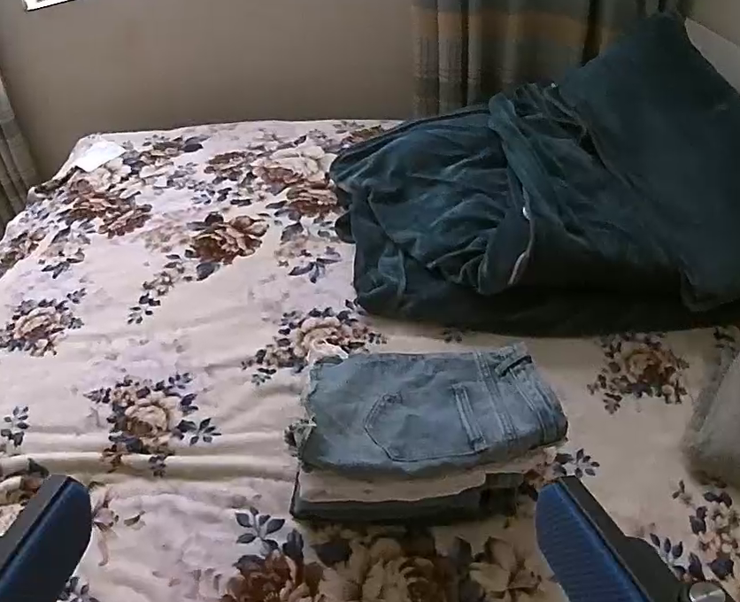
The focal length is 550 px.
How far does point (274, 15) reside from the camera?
5.011 feet

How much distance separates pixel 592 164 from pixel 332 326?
0.635 m

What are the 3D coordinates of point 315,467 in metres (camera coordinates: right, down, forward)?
(-0.060, 0.192, 0.603)

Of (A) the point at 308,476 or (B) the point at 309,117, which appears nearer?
(A) the point at 308,476

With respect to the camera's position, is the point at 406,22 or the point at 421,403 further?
the point at 406,22

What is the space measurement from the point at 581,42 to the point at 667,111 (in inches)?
25.11

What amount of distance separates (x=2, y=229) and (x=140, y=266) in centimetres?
140.4

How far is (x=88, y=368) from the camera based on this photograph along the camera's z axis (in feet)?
2.858

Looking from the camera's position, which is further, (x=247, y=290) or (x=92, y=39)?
(x=92, y=39)

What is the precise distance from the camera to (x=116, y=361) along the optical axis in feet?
2.911

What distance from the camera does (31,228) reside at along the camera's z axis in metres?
1.249

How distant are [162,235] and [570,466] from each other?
967 millimetres

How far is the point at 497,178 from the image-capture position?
1033mm

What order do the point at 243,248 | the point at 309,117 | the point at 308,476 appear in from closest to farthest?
the point at 308,476, the point at 243,248, the point at 309,117

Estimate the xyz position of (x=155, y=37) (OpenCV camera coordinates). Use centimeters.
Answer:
(-69.5, -89.6, 157.1)

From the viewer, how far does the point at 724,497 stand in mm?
689

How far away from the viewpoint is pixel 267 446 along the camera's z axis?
0.769 m

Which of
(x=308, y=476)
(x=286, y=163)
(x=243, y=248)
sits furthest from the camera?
(x=286, y=163)

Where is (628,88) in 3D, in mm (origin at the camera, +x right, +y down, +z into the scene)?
(583, -469, 1049)

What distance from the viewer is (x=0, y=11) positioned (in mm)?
1458

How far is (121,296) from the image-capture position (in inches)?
40.01

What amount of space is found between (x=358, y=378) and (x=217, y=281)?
0.474 m

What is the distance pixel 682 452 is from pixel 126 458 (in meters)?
0.880
